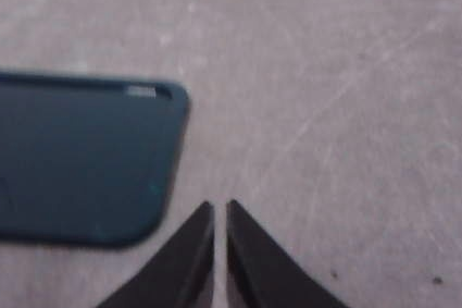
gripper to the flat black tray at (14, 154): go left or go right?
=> Left
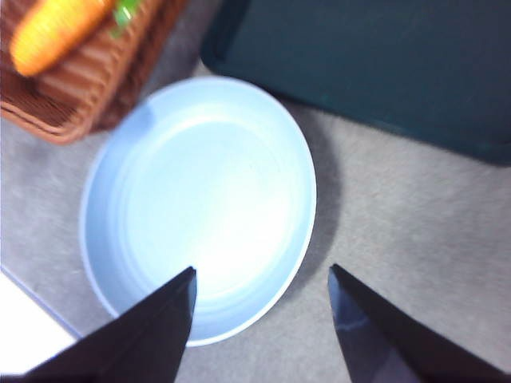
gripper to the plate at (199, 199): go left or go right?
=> Left
